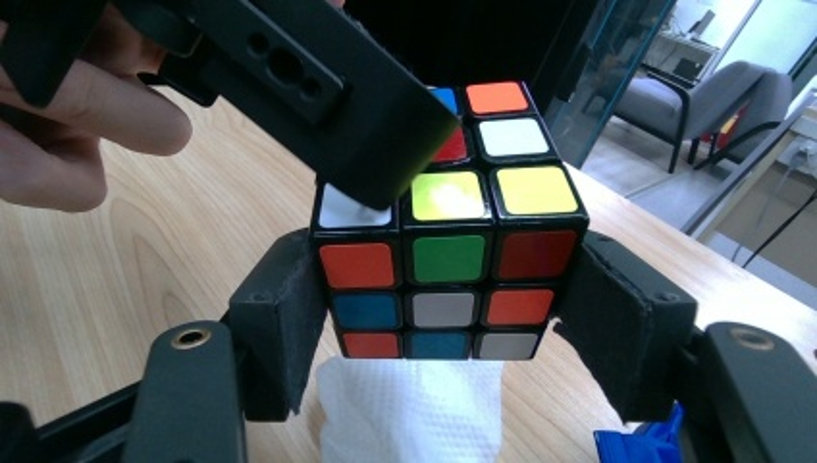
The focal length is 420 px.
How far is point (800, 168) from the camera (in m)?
1.179
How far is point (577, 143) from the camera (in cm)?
187.3
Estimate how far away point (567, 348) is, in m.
0.259
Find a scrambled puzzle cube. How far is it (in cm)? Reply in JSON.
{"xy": [446, 265], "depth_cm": 8.5}
